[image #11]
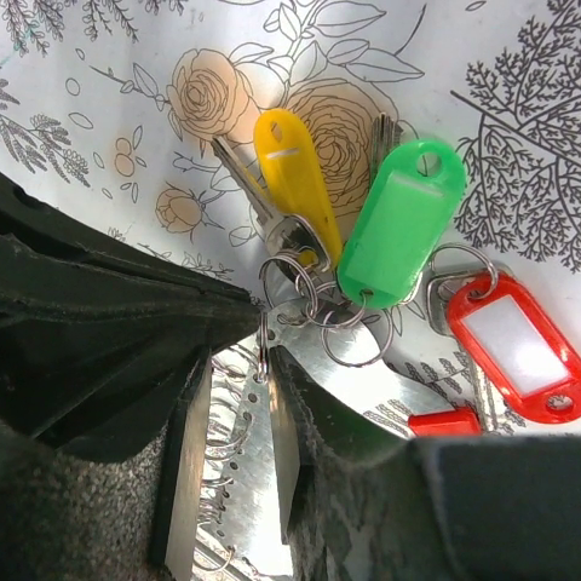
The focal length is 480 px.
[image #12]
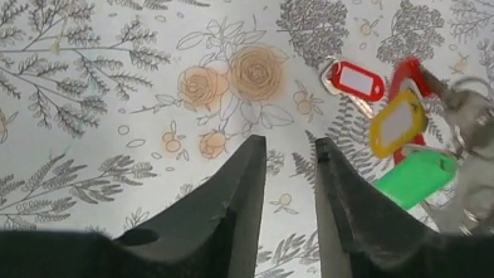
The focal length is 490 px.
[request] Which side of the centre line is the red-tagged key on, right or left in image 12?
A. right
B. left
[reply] A. right
